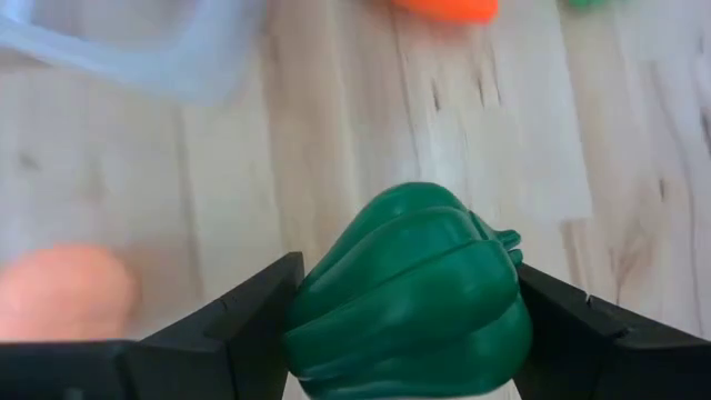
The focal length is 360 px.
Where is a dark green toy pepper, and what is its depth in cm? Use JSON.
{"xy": [411, 322], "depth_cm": 6.9}
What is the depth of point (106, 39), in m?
0.189
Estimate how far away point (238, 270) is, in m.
0.187
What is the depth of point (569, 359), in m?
0.067
